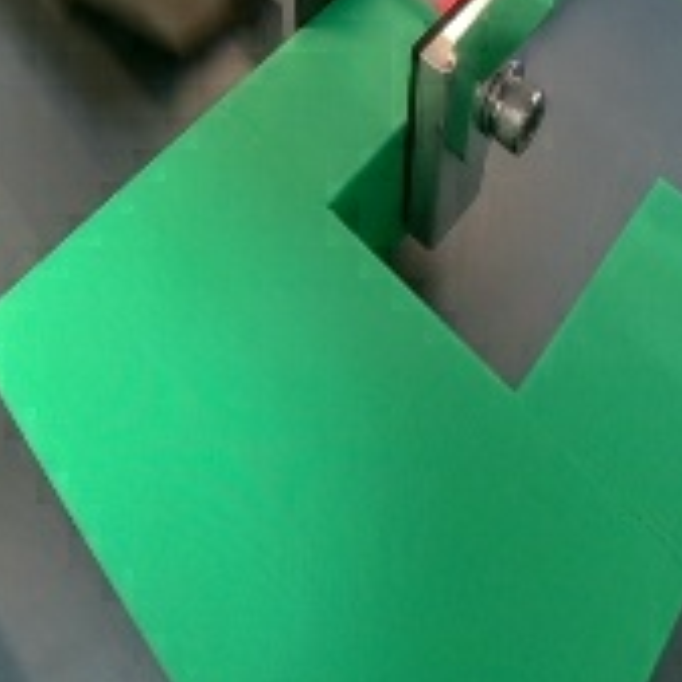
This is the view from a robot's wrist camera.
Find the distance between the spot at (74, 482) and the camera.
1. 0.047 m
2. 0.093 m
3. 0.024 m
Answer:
2
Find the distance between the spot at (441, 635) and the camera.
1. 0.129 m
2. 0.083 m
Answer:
2
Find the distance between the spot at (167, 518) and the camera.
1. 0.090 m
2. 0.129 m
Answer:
1
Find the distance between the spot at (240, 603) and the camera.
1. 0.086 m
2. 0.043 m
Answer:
1
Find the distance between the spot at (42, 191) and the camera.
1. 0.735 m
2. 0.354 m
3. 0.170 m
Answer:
3
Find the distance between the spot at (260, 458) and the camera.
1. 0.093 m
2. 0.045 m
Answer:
1
